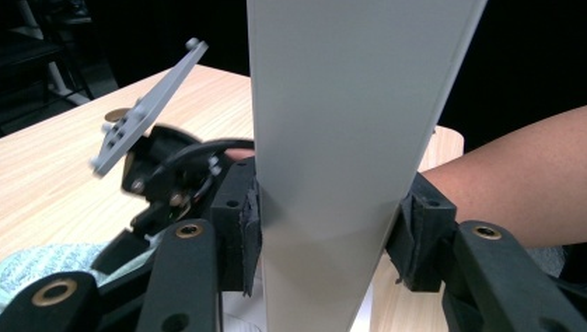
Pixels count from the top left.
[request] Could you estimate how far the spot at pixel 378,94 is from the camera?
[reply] 6.4 cm
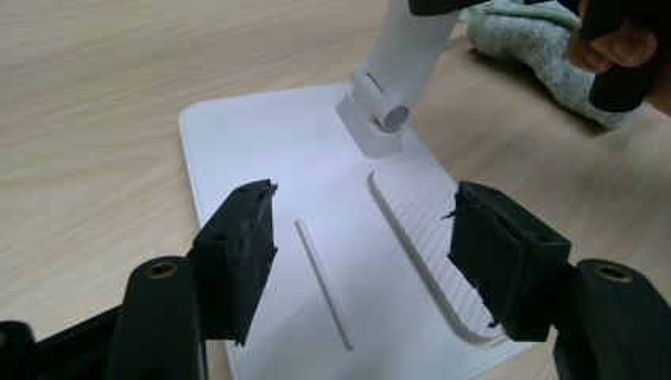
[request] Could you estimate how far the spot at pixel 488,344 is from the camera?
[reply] 13.9 cm
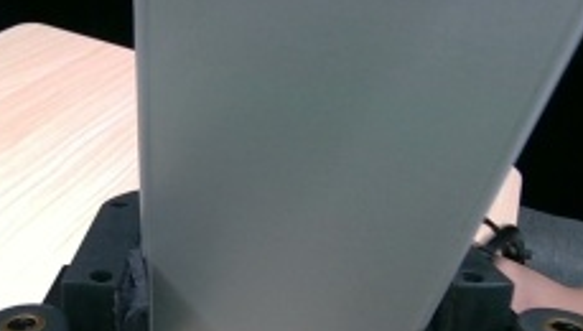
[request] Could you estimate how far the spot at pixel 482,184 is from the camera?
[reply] 7.0 cm
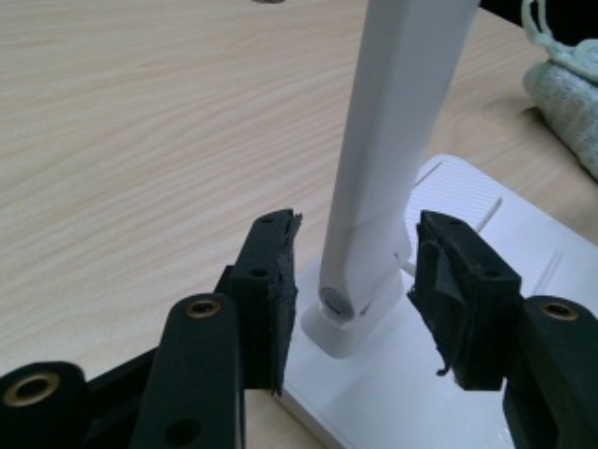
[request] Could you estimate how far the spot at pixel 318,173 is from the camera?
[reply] 23.8 cm
